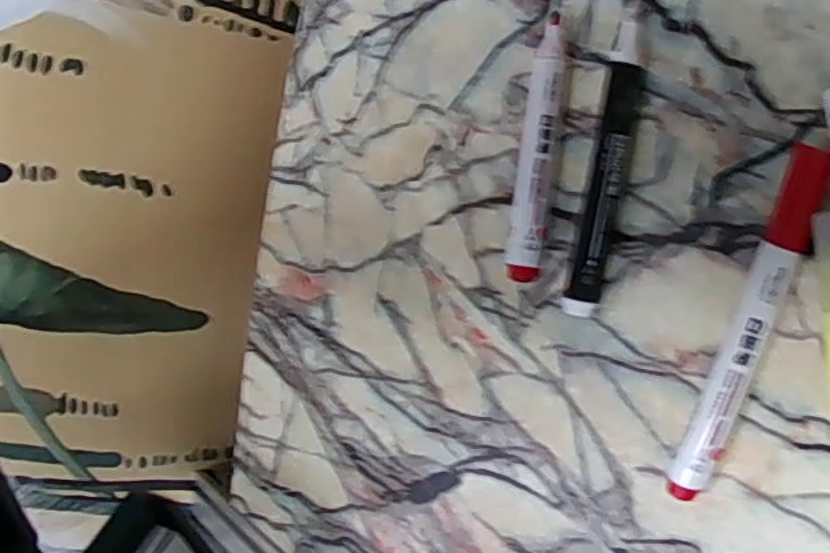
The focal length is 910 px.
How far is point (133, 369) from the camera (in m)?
0.681
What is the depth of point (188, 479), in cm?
71.2
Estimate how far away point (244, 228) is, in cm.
74.1
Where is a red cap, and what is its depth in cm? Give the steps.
Pixel: (809, 163)
Endpoints: (785, 248), (818, 147)
Apparent span = √((818 - 785)² + (248 - 147)²) = 106 px
Physical span ≈ 3.8 cm
Distance from the camera = focal length · physical span / apparent span = 910 · 3.8 / 106 = 32.6 cm
